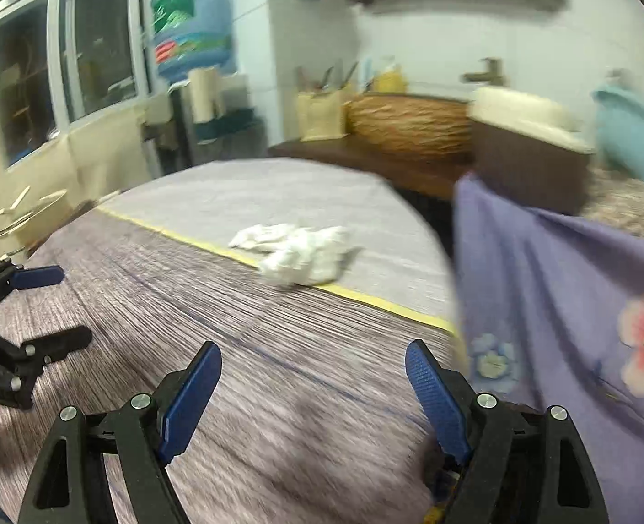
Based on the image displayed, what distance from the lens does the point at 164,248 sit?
342 millimetres

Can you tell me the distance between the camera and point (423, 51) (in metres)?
0.708

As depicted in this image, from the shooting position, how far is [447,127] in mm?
479

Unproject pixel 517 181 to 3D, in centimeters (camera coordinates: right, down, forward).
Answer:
(31.4, -13.1, 35.7)

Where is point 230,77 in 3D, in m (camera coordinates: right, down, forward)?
(-0.299, -0.616, 0.754)

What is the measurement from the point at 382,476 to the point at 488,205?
1.444 feet

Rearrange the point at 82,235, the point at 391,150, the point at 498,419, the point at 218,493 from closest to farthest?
the point at 498,419 → the point at 218,493 → the point at 82,235 → the point at 391,150

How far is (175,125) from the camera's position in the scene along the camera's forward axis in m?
0.700

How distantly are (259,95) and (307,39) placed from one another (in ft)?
0.835

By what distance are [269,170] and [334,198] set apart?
207 mm

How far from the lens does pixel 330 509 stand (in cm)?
11.1

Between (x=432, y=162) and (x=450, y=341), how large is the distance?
46.1 cm

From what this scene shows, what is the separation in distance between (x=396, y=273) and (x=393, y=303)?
1.66 inches

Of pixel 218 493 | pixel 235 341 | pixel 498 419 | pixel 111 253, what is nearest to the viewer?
pixel 498 419

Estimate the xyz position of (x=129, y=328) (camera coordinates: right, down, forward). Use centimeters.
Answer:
(-19.1, 6.5, 22.6)

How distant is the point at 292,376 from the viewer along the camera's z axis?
0.615ft

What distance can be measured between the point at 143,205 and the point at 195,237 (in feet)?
0.785

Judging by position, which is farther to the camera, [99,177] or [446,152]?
[99,177]

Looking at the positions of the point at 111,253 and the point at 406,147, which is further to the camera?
the point at 406,147

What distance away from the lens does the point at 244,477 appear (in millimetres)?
127

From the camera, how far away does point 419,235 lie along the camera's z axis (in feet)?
1.070

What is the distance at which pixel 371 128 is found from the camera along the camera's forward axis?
57.9cm

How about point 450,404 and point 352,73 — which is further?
point 352,73
